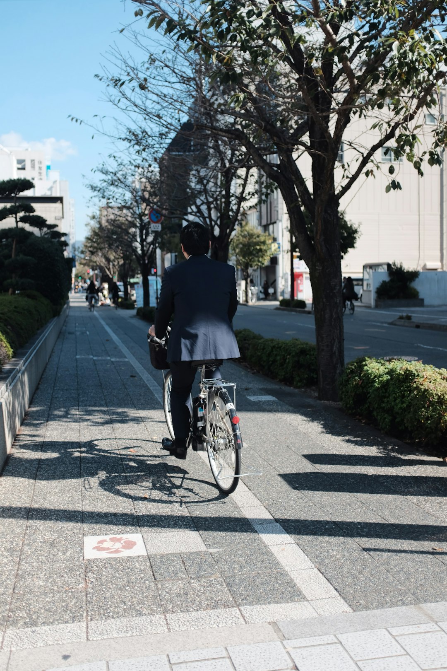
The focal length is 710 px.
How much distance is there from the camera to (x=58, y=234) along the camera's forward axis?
27297 millimetres

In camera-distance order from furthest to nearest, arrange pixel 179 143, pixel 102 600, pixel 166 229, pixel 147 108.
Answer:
pixel 166 229
pixel 179 143
pixel 147 108
pixel 102 600

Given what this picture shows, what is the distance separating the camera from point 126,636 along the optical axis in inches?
120

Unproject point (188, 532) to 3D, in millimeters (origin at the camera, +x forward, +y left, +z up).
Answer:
(4285, 209, -1188)

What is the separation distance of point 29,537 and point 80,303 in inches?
2343

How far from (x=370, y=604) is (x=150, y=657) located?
3.55ft

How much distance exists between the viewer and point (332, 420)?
7.56 m

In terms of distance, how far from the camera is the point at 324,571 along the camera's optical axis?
3699 millimetres

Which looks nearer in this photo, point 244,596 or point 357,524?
point 244,596

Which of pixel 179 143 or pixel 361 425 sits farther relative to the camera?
pixel 179 143

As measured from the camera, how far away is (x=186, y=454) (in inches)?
228

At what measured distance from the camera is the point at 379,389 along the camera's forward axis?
6.76m

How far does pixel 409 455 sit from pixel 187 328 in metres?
2.37

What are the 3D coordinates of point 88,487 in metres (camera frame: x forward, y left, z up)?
(5.20, 0.99, -1.11)

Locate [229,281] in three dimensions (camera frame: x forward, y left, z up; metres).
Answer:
(5.14, -0.04, 0.39)

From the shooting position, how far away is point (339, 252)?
28.4ft

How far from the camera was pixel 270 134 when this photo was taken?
867 cm

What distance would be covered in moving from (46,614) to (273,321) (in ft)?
86.5

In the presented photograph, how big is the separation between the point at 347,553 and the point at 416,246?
187 feet

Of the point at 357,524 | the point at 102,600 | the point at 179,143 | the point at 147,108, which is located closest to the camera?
the point at 102,600

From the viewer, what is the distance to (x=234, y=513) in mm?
4617

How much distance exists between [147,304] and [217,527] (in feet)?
101
